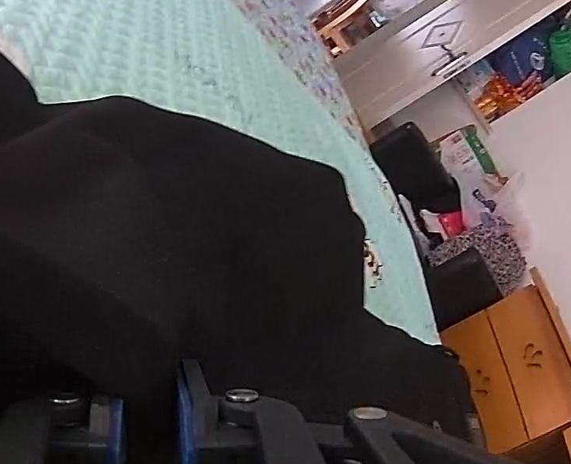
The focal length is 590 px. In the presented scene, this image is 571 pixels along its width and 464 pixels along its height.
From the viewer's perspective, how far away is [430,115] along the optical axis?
283.4 centimetres

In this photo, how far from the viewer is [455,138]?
2405 mm

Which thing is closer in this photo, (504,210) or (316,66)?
(316,66)

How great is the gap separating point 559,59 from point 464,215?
1.15 meters

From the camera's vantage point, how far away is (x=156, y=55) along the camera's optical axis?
49.0 cm

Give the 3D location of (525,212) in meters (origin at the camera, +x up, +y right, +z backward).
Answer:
(0.078, 1.005, -2.278)

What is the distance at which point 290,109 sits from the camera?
0.82 metres

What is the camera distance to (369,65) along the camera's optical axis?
3190 millimetres

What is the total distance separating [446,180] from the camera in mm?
2081

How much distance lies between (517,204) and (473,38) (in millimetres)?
908

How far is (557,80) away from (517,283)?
116.7 centimetres

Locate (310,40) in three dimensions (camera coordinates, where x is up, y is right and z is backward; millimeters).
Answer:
(482, 78, -1436)

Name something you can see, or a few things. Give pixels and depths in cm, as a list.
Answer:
- orange wooden cabinet [522, 367]: 137.6 cm
- mint quilted bedspread [82, 13]: 40.5 cm

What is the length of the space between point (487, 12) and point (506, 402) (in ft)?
7.05

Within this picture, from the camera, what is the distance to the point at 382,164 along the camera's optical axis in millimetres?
1988

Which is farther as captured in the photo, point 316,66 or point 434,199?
point 434,199

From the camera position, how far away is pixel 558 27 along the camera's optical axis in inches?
101.97
